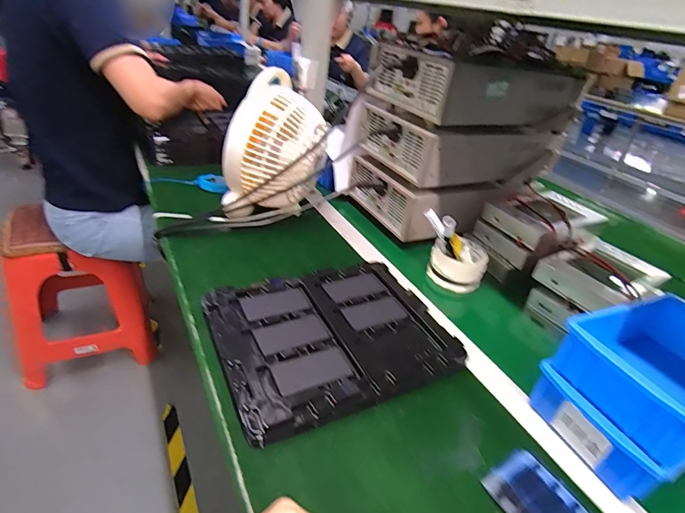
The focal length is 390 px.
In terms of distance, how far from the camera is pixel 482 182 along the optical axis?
74.5 cm

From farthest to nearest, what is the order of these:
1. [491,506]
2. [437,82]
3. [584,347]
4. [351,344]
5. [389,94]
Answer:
[389,94]
[437,82]
[351,344]
[584,347]
[491,506]

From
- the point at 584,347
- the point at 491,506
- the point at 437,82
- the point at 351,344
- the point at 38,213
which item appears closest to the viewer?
the point at 491,506

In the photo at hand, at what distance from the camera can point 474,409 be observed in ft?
1.487

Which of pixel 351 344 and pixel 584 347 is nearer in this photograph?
pixel 584 347

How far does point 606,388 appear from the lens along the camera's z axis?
386mm

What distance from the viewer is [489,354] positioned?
0.729 metres

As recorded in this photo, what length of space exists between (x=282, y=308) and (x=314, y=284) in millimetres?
71

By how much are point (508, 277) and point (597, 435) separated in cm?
32.3

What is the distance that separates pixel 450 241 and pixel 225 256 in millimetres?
367

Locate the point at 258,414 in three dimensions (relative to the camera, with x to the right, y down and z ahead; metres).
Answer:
(-0.082, 0.154, 0.383)

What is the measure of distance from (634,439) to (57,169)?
3.769 feet

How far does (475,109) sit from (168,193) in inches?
24.06

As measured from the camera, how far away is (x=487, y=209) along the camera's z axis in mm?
740

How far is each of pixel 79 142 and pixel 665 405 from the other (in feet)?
3.591

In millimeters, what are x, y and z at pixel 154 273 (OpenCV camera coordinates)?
(-803, 73, 1689)

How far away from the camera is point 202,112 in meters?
1.068

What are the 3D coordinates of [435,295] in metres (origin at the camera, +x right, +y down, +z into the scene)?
(0.160, 0.067, 0.676)

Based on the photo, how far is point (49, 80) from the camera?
811 mm

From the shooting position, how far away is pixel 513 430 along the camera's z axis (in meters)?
0.438

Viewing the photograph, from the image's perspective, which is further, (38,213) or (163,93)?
(38,213)

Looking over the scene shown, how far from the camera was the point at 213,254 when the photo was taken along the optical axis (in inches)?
25.75
